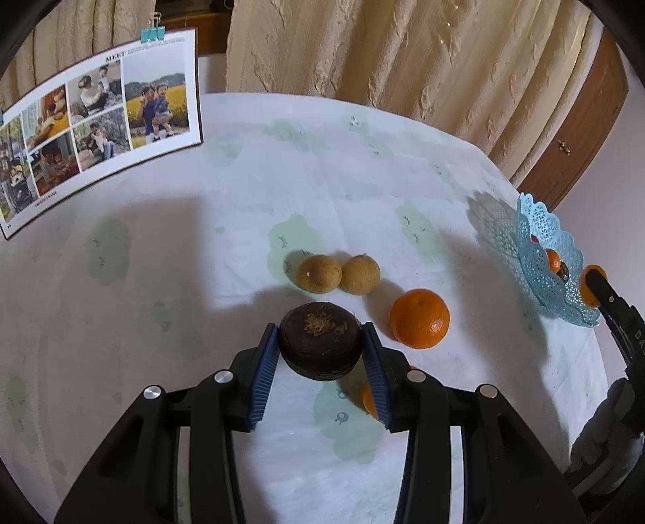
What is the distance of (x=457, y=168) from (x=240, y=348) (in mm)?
405

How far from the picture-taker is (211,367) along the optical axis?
121mm

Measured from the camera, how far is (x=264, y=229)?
0.18m

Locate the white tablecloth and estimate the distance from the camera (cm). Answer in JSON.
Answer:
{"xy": [202, 282], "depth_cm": 14.8}

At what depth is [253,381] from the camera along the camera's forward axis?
7.3 cm

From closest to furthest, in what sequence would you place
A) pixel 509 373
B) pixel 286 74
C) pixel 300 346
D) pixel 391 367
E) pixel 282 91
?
1. pixel 391 367
2. pixel 300 346
3. pixel 509 373
4. pixel 286 74
5. pixel 282 91

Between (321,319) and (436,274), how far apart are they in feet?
0.43

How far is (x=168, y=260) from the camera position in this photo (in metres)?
0.15

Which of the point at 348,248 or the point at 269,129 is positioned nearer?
the point at 348,248

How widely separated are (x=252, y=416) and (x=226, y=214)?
157 mm

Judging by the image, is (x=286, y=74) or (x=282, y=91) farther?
(x=282, y=91)

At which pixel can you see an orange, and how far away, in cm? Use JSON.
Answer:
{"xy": [419, 319], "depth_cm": 13.5}

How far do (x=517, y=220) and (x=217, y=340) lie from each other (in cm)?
33.0

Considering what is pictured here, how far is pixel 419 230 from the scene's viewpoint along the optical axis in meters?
0.22

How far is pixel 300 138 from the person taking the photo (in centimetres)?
27.2

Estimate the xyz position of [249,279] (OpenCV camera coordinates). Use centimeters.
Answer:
(-4.6, 0.9, 15.8)

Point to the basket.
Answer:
[548,262]

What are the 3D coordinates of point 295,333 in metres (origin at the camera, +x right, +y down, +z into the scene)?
(-0.011, 0.031, 0.108)

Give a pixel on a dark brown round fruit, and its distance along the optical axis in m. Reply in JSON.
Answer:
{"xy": [321, 347], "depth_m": 0.104}

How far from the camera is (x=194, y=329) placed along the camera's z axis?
13.0 centimetres

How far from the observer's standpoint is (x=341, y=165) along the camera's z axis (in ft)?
0.83

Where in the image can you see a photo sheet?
(101, 125)
